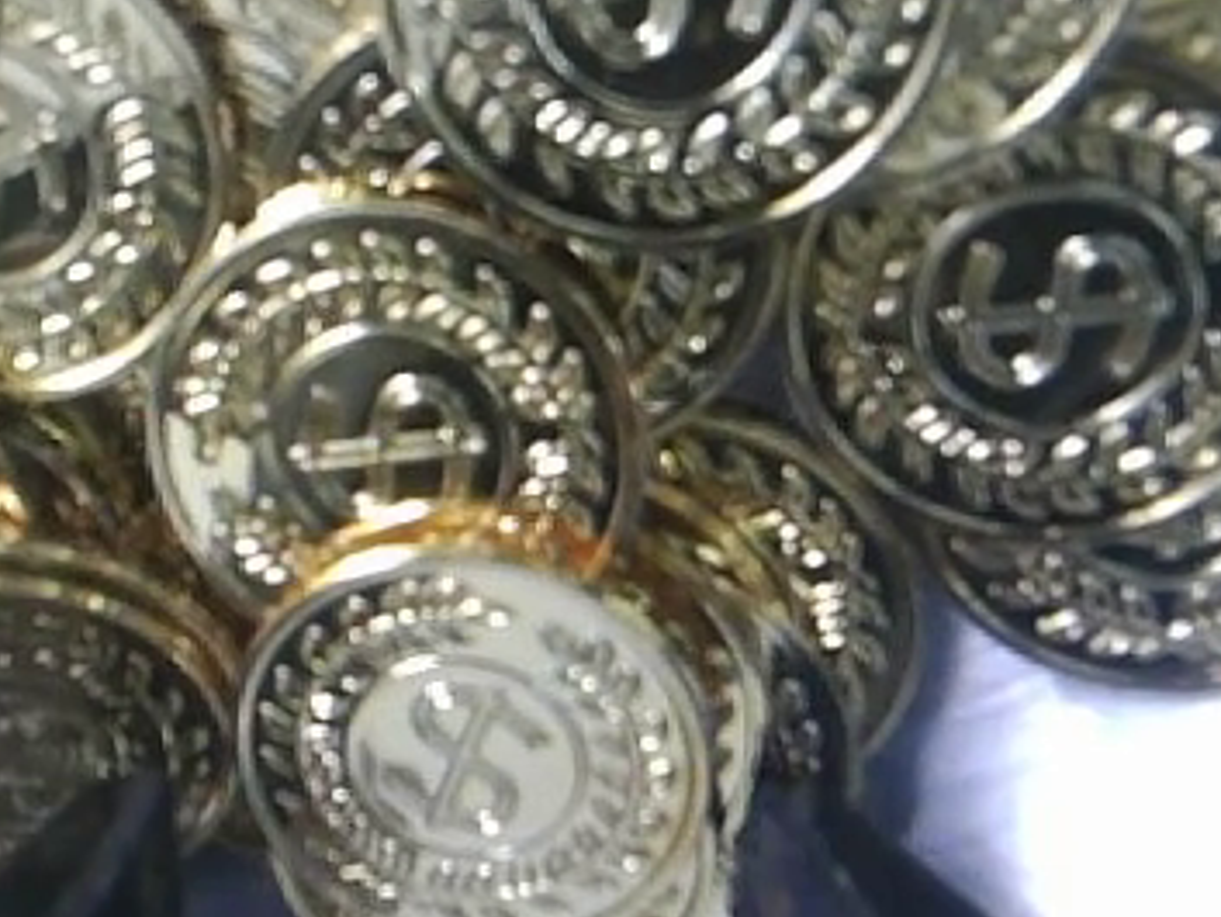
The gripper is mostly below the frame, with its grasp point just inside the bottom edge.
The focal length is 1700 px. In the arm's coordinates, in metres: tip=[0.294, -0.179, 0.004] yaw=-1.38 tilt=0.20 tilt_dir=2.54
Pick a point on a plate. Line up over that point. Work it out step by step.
Plate: pixel (1167, 842)
Where the gripper would land: (491, 849)
Gap right in the picture ≈ 0.048 m
Gap up in the picture ≈ 0.002 m
Picture right, in the arm's axes = (cos(yaw), sin(yaw)) = (cos(-1.38), sin(-1.38)) = (0.190, -0.982)
Picture up, in the arm's axes = (-sin(yaw), cos(yaw)) = (0.982, 0.190)
Move = gap right × picture right + gap up × picture up = 0.048 × (0.190, -0.982) + 0.002 × (0.982, 0.190) = (0.011, -0.047) m
Goal = tip + move = (0.294, -0.179) + (0.011, -0.047) = (0.305, -0.226) m
Length of the move = √(0.011² + (-0.047)²) = 0.048 m
Lined up before the move (within 0.02 m)? 0.048 ≥ 0.02, so no
